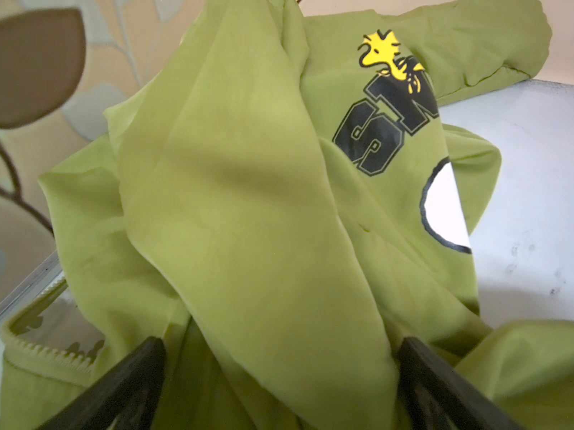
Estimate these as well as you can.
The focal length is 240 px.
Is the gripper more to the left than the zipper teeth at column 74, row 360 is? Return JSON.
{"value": false}
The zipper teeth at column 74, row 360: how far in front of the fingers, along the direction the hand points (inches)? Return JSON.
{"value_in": 0.3}
